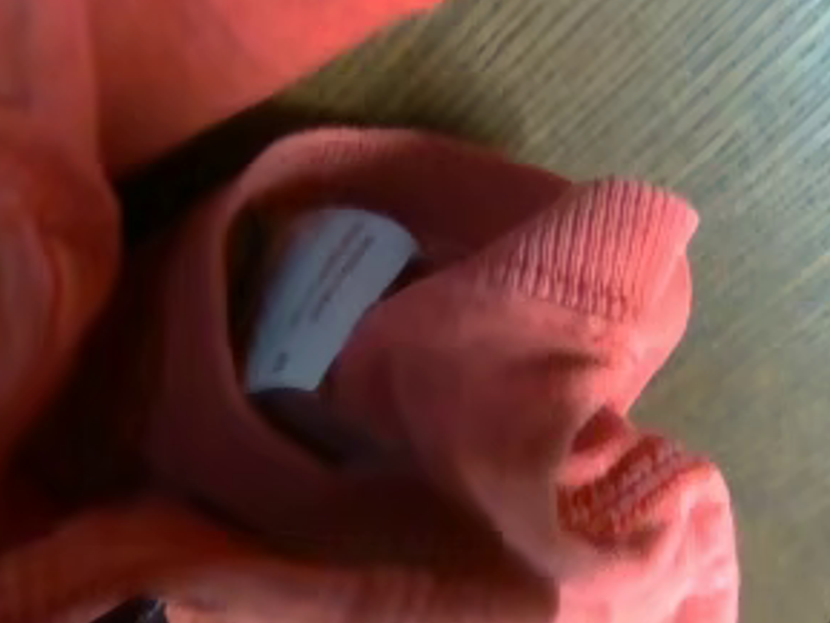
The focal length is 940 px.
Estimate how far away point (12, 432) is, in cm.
13.0
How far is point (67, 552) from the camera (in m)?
0.118
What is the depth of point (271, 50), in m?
0.131
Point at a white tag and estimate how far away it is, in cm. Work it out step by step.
Location: (346, 254)
Opposite edges: (248, 384), (374, 213)
Apparent span = √((374 - 248)² + (384 - 213)²) = 212 px
Physical span ≈ 3.0 cm
Depth = focal length · physical span / apparent span = 940 · 3.0 / 212 = 13.3 cm
